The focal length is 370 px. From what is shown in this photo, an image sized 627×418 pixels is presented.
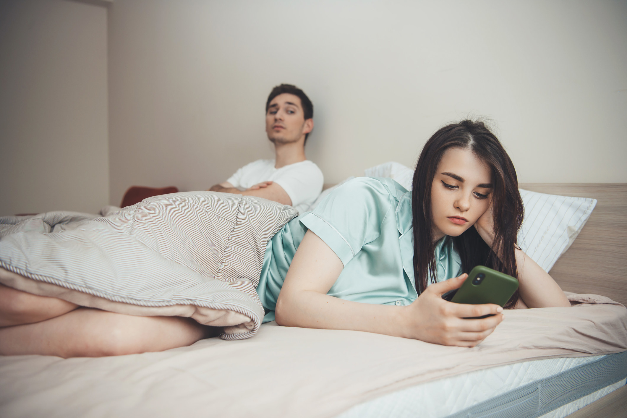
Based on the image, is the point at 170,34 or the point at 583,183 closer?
the point at 583,183

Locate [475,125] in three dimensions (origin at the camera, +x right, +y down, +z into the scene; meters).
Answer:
(0.39, -0.20, 0.89)

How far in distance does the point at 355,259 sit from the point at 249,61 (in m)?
1.94

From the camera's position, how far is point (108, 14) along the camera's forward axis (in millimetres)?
3922

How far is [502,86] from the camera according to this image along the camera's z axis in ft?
4.18

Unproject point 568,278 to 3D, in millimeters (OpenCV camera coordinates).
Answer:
(775, 211, 1110)

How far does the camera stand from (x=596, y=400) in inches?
33.0

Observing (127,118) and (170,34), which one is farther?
(127,118)

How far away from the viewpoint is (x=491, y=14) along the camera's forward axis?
4.29 ft

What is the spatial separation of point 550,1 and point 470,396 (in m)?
1.24

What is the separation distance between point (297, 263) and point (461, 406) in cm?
38

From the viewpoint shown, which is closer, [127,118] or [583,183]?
[583,183]

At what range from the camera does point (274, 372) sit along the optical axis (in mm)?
535

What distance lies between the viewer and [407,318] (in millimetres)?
692

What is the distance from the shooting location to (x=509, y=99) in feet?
4.14

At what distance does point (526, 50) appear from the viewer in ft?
4.02

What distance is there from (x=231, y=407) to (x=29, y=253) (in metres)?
0.40

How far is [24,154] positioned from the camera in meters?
3.65

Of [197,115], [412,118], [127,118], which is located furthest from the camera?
[127,118]

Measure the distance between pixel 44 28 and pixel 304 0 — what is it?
131 inches

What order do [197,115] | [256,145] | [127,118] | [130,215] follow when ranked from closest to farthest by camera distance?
[130,215], [256,145], [197,115], [127,118]

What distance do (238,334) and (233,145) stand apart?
2.02m

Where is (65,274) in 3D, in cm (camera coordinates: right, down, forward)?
(-38, 10, 57)
